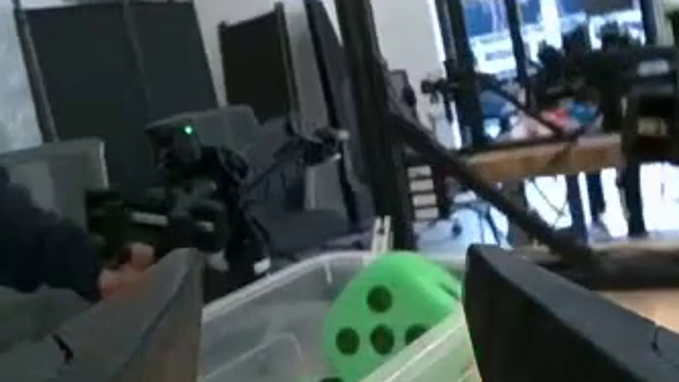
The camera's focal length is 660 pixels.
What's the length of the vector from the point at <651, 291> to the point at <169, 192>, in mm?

503 millimetres

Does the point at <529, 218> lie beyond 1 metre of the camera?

no

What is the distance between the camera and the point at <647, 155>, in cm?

55.2 centimetres

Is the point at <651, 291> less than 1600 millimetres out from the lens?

yes

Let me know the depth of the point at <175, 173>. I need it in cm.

64.0 centimetres

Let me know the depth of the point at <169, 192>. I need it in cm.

62.0 centimetres

